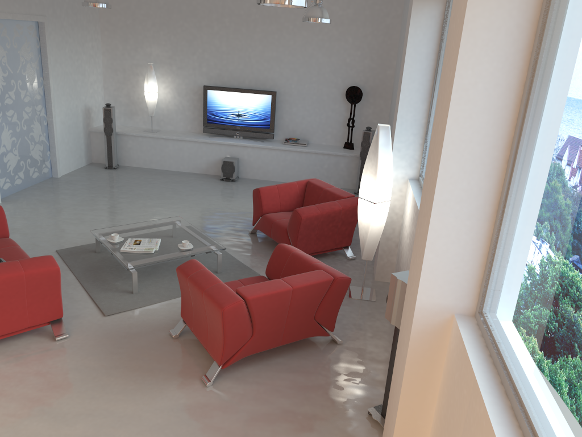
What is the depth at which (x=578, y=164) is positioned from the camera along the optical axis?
1667mm

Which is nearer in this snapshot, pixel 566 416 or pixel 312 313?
pixel 566 416

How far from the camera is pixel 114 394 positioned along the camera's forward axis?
3.61 m

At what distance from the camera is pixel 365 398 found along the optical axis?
148 inches

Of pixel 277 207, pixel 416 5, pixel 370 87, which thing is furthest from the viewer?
pixel 370 87

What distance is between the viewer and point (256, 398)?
12.1 feet

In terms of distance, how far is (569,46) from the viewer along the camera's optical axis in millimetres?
1839

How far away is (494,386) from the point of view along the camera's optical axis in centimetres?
206

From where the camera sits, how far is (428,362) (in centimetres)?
272

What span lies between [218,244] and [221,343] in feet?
6.52

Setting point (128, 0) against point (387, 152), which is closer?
point (387, 152)

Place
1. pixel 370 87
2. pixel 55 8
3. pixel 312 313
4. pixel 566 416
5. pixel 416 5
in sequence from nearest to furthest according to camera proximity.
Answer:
pixel 566 416, pixel 312 313, pixel 416 5, pixel 55 8, pixel 370 87

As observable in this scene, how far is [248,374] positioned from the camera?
393 cm

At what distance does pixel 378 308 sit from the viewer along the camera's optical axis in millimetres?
5056

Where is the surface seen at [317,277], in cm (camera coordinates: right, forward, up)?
(21, 394, -46)

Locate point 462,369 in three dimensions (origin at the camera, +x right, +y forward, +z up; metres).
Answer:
(0.79, 2.32, -0.70)

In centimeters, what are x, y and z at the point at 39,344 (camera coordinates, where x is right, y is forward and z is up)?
(-205, 411, -103)

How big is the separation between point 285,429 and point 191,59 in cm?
763

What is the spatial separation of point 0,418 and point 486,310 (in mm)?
3117

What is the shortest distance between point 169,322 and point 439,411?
2.64 m

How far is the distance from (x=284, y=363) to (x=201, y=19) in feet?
23.3

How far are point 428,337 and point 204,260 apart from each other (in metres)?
3.58
